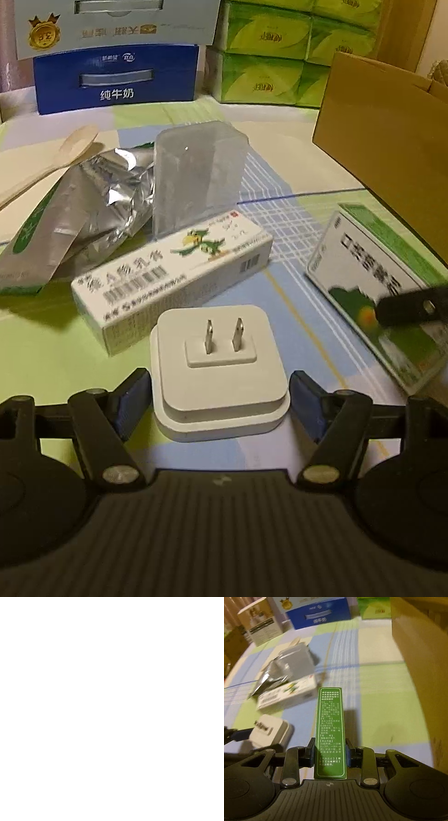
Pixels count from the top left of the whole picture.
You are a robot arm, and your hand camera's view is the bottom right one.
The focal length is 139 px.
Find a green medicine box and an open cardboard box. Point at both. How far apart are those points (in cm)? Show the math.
Green medicine box: pixel (330, 728), depth: about 11.8 cm
Open cardboard box: pixel (441, 673), depth: about 10.5 cm
Difference across the image: about 12.7 cm
Depth difference = 11.8 - 10.5 = 1.3 cm
Total distance = sqrt(difference across the image^2 + depth difference^2) = sqrt(12.7^2 + 1.3^2) = 12.8 cm
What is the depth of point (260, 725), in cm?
20.2
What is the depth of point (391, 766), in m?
0.070
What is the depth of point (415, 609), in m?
0.119
